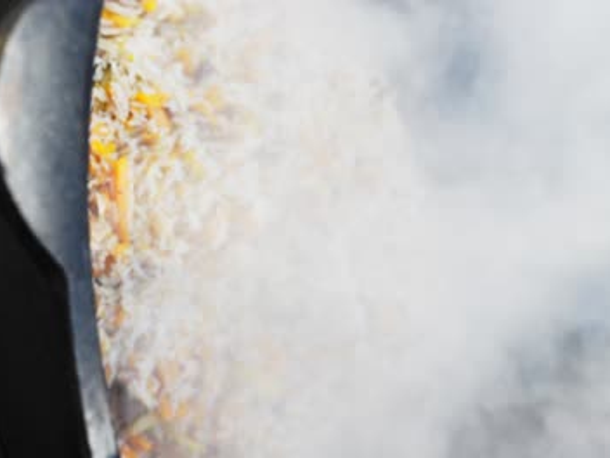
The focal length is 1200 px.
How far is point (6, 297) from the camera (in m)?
0.409
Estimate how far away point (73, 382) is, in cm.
40.7
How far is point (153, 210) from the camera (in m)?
0.516
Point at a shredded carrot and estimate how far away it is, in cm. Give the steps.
Pixel: (122, 196)
Edge pixels: (120, 158), (123, 243)
Span in the image = sqrt((123 - 120)**2 + (243 - 158)**2) = 85 px
Real span ~ 3.5 cm
Depth = focal length * real span / span in the image = 1200 * 3.5 / 85 = 49.4 cm
